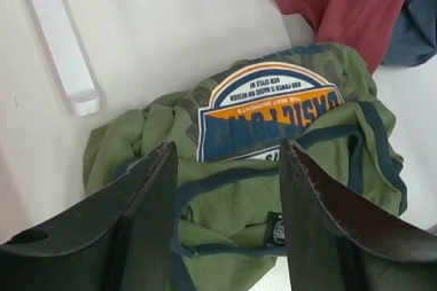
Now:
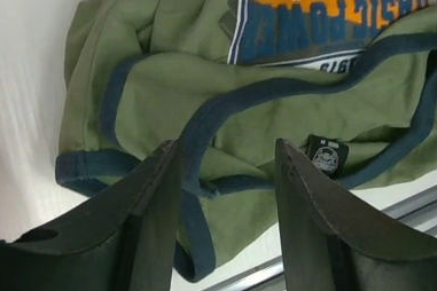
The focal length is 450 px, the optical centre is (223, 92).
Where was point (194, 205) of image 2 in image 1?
[182, 269]
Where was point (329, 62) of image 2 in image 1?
[272, 153]
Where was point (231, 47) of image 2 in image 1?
[197, 149]
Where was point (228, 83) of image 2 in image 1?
[198, 173]
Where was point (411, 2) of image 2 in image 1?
[324, 105]
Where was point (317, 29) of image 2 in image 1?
[258, 131]
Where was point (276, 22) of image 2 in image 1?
[229, 129]
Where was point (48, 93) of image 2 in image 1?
[72, 195]
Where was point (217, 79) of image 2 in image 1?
[189, 171]
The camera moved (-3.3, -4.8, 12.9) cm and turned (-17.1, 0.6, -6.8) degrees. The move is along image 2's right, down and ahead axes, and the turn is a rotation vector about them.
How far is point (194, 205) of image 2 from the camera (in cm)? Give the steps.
In image 1: (182, 269)
Lens distortion: small
With the camera's turn undone = (182, 269) rotated by (17.1, -0.6, 6.8) degrees = (168, 121)
Shift in y = 121 - 205 = -84 px
Pixels from centre = 121 - 92 = 29 px
Depth = (focal length · move down - pixels from centre · move ahead) / shift = (450 · (-4.8) - 29 · 12.9) / (-84) = (-2160 - 374.1) / (-84) = -2534.1 / (-84) = 30.2 cm
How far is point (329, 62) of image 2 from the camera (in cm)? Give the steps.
In image 1: (272, 153)
Lens distortion: small
With the camera's turn undone = (272, 153) rotated by (17.1, -0.6, 6.8) degrees = (268, 23)
Shift in x = 268 - 329 = -61 px
Pixels from centre = 268 - 223 = 45 px
Depth = (focal length · move right - pixels from centre · move ahead) / shift = (450 · (-3.3) - 45 · 12.9) / (-61) = (-1485 - 580.5) / (-61) = -2065.5 / (-61) = 33.9 cm
